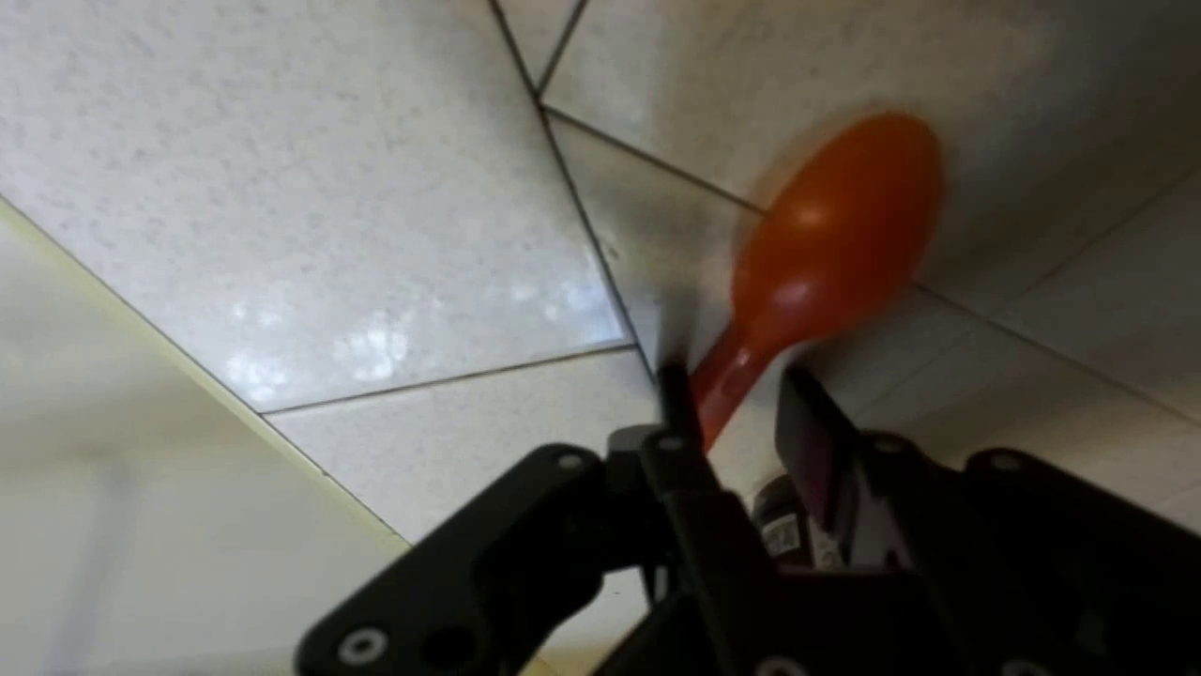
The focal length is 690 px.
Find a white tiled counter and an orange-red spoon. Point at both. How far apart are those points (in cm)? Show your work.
White tiled counter: at (395, 217), depth: about 13.5 cm
Orange-red spoon: at (835, 236), depth: about 12.5 cm
Difference across the image: about 8.3 cm
Depth difference = 13.5 - 12.5 = 1.0 cm
Total distance = sqrt(difference across the image^2 + depth difference^2) = sqrt(8.3^2 + 1.0^2) = 8.4 cm
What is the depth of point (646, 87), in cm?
11.4
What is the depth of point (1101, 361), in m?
0.16
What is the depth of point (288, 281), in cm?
14.8
